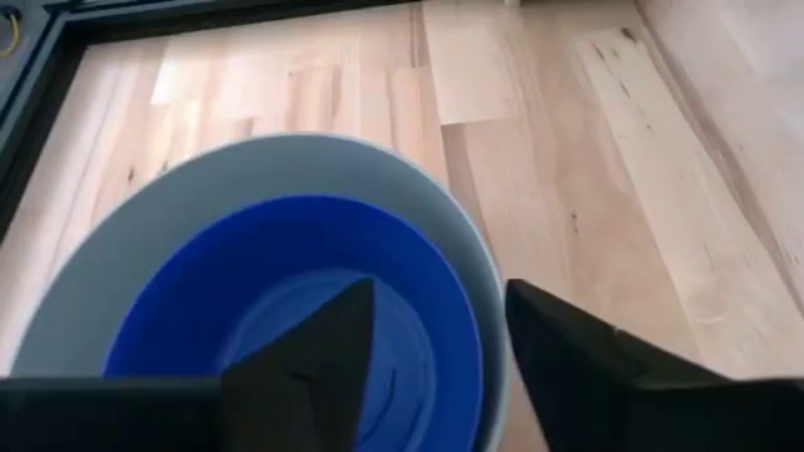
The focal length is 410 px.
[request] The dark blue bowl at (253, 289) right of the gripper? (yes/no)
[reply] No.
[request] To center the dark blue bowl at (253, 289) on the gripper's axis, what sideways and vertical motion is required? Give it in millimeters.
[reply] The gripper should go 73 millimeters left and 25 millimeters down.
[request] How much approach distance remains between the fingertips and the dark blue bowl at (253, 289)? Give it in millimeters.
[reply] 52 millimeters along the approach axis.
